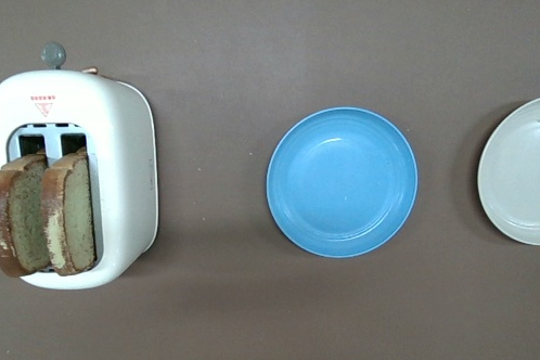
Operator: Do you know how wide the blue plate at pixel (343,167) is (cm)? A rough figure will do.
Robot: 19 cm.
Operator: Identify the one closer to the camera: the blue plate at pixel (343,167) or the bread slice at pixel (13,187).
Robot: The bread slice.
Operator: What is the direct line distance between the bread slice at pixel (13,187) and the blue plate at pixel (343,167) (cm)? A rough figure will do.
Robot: 39 cm.
